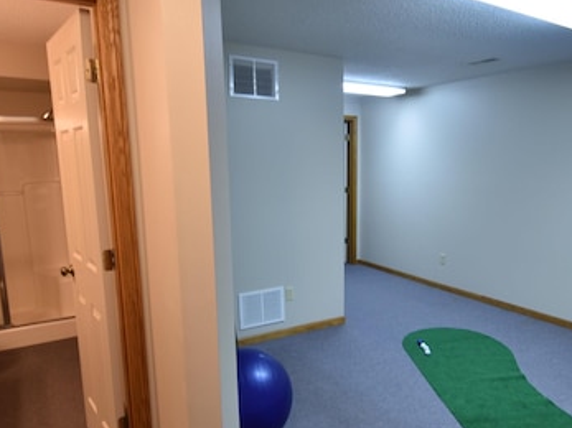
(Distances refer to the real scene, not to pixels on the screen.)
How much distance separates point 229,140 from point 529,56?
2.57m

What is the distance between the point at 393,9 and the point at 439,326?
2.78 m

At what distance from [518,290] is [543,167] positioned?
1.27m

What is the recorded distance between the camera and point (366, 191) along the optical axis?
6202 millimetres

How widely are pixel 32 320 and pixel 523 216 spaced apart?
4.77 meters

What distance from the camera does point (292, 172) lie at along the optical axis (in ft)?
12.4

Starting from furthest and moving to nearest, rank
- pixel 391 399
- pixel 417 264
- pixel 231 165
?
1. pixel 417 264
2. pixel 231 165
3. pixel 391 399

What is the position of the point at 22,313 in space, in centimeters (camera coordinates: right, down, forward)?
(-242, 95, 444)

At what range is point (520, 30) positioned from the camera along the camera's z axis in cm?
268

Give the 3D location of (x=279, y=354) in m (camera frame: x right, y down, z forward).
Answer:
(-0.03, 1.15, 3.50)

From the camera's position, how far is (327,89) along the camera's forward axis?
151 inches

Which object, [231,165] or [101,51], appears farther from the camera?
[231,165]

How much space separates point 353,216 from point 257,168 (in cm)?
298

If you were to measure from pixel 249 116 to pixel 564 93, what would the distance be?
9.16ft

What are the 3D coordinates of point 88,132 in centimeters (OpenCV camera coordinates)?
(-77, -32, 190)

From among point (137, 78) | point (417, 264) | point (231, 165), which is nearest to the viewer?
point (137, 78)

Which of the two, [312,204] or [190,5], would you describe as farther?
[312,204]

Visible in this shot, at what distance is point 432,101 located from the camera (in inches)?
198

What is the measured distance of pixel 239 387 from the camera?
2207mm

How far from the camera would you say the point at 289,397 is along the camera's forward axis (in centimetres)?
231

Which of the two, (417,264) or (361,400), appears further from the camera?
(417,264)

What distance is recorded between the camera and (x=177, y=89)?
4.56ft

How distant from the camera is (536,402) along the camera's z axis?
252 cm
